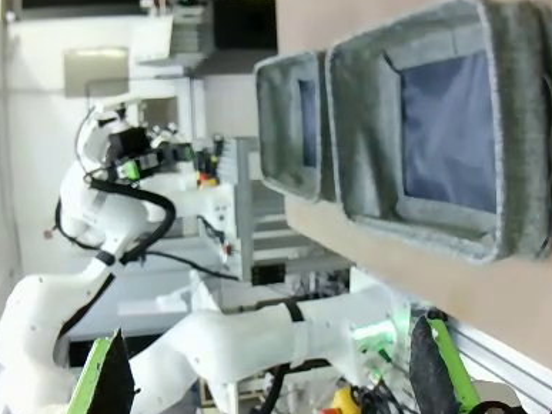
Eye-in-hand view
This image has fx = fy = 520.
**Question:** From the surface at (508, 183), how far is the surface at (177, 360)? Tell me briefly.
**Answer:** About 26.3 inches apart.

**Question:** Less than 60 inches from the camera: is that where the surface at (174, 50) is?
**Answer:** No.

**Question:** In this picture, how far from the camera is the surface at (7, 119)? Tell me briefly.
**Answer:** 209.0 inches or so.

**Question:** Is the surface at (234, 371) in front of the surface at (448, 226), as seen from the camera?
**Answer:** No.

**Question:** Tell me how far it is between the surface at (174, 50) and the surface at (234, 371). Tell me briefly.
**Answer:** Just about 86.8 inches.

